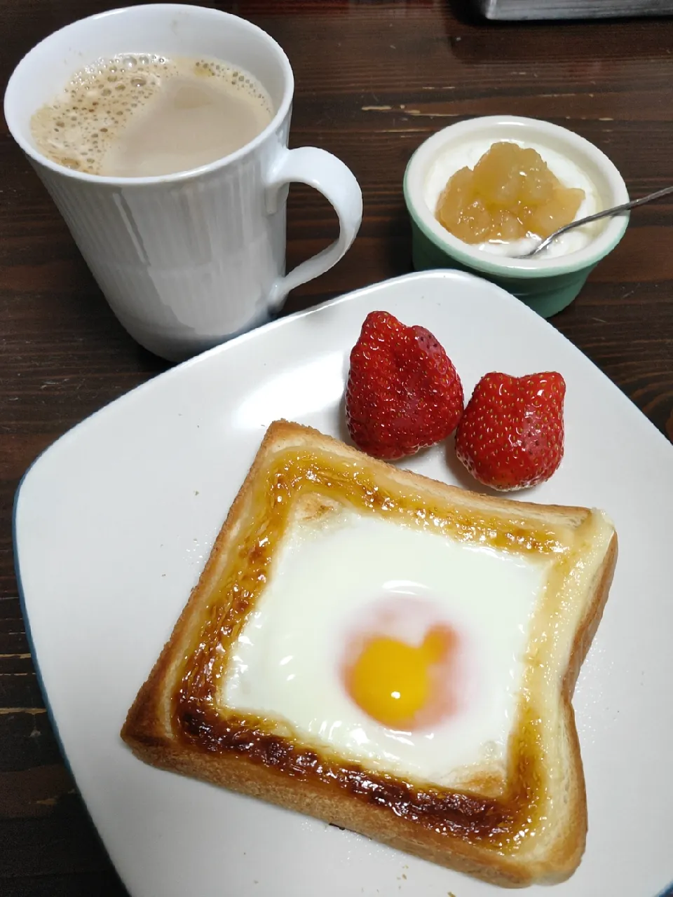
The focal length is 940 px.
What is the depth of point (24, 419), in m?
0.329
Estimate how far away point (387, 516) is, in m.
0.281
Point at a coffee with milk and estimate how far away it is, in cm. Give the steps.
Pixel: (151, 117)
Edge pixels: (32, 129), (269, 102)
Apparent size = √((269 − 32)² + (129 − 102)²) = 239 px
True size ≈ 7.4 cm
Distance from the camera = focal length × true size ÷ apparent size = 940 × 7.4 ÷ 239 = 29.1 cm
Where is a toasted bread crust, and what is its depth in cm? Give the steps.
Pixel: (334, 798)
Edge pixels: (179, 619), (585, 798)
Apparent size = √((585 − 179)² + (798 − 619)²) = 444 px
True size ≈ 12.0 cm
Distance from the camera = focal length × true size ÷ apparent size = 940 × 12.0 ÷ 444 = 25.4 cm
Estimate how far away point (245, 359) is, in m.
0.312
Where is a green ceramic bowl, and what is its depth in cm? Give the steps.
Pixel: (505, 270)
Edge pixels: (406, 173), (617, 241)
Apparent size = √((617 − 406)² + (241 − 173)²) = 222 px
True size ≈ 8.3 cm
Distance from the camera = focal length × true size ÷ apparent size = 940 × 8.3 ÷ 222 = 35.1 cm
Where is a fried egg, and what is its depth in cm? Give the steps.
Pixel: (390, 646)
Edge pixels: (244, 624), (521, 665)
Apparent size = √((521 − 244)² + (665 − 624)²) = 280 px
True size ≈ 7.9 cm
Distance from the camera = focal length × true size ÷ apparent size = 940 × 7.9 ÷ 280 = 26.5 cm
